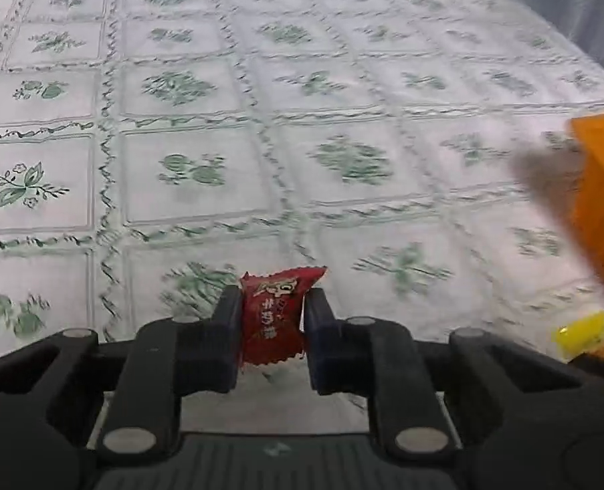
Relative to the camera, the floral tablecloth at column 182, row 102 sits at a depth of 32.3 cm.
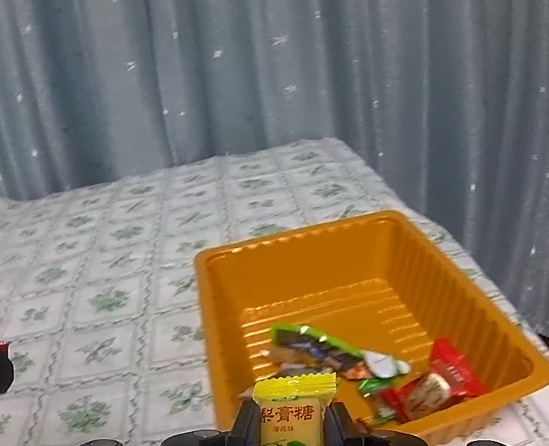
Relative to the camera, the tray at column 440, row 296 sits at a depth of 37.6 cm.
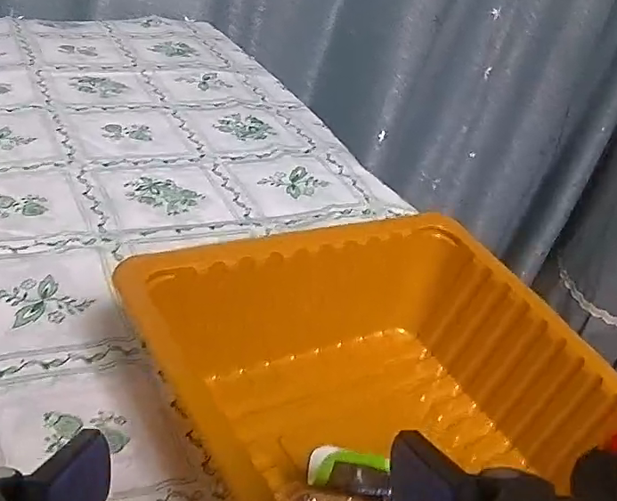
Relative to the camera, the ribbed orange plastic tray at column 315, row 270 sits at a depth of 33.9 cm.
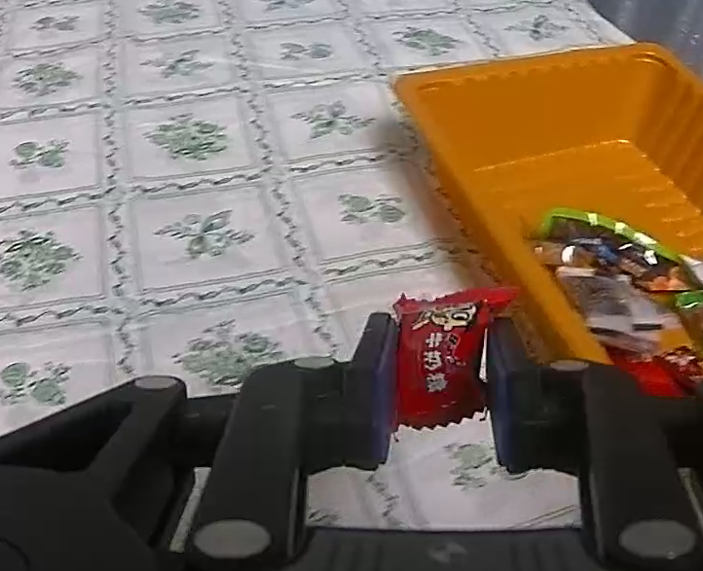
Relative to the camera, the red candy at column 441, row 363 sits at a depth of 14.8 cm.
